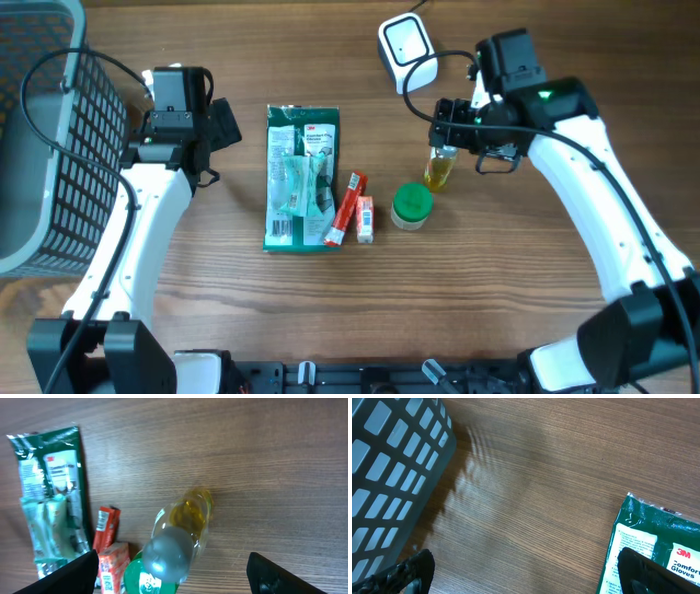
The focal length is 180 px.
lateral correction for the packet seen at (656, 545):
right
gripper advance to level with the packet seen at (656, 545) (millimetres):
107
